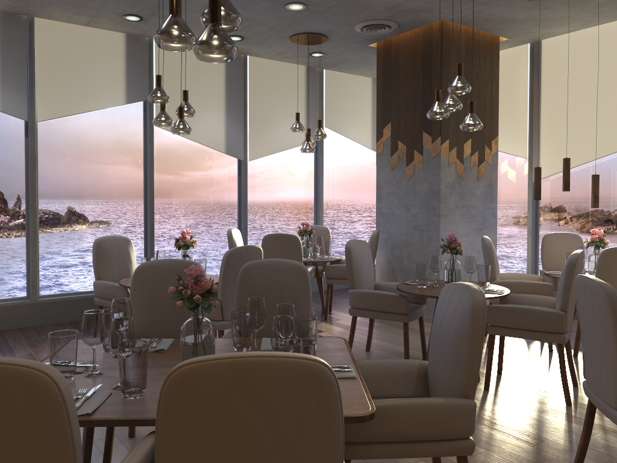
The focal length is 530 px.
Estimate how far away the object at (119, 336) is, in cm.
190.7
